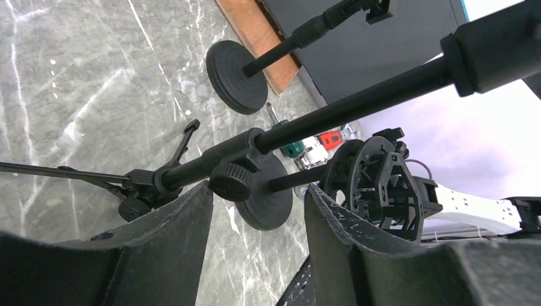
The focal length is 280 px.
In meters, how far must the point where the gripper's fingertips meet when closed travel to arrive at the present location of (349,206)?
0.079

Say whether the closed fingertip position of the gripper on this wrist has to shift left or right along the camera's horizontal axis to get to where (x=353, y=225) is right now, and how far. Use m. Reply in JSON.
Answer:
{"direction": "right", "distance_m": 0.033}

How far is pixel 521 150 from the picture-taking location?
69.5cm

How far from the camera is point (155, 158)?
26.7 cm

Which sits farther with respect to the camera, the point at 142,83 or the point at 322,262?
the point at 142,83

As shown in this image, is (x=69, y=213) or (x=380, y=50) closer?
(x=69, y=213)

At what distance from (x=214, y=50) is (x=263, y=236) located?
0.252 meters

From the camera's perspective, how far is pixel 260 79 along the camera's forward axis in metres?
0.416

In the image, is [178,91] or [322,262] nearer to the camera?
[322,262]

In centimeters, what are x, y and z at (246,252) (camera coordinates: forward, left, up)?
(32.4, 2.7, -11.5)

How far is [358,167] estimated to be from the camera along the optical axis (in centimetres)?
20.4

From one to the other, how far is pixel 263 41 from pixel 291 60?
0.257ft

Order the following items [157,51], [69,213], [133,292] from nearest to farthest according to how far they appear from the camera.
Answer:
[133,292]
[69,213]
[157,51]

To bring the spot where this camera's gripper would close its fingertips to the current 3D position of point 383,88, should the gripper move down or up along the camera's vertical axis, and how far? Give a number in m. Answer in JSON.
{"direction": "up", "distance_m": 0.042}

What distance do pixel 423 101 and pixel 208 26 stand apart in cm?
63.5

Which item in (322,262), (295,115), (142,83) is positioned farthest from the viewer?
(295,115)

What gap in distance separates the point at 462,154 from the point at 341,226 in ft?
2.782

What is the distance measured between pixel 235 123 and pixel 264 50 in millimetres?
166

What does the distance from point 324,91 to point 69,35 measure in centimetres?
42.7

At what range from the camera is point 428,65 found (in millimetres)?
93

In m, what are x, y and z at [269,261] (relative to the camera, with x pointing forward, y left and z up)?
(0.348, 0.000, -0.136)

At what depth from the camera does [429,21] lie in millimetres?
487

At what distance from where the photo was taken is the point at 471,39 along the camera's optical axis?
0.261 ft

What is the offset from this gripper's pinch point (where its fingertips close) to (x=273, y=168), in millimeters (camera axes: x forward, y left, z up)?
(234, -11, -2)

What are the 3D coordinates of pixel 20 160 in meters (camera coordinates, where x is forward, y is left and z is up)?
(0.187, 0.171, -0.004)

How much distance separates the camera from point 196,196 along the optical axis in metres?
0.117

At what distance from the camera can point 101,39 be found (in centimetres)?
25.6
